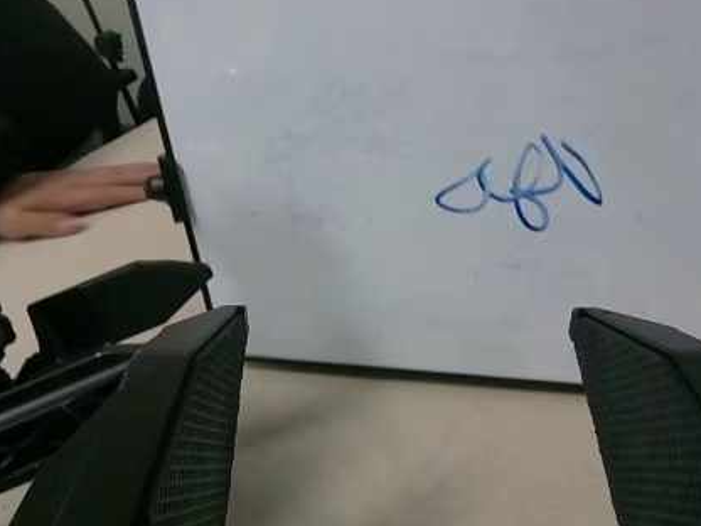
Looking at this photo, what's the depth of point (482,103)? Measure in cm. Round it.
25 cm

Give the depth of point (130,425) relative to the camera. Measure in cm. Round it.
7 cm

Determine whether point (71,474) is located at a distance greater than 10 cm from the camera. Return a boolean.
False

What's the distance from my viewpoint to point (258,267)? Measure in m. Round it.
0.32 m

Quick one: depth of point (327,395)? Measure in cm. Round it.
32 cm

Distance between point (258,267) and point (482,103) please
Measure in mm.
135 mm

